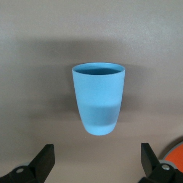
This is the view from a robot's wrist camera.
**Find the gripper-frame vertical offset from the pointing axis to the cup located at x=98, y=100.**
Up by 42 mm

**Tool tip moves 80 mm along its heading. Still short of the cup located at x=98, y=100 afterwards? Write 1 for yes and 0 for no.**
0

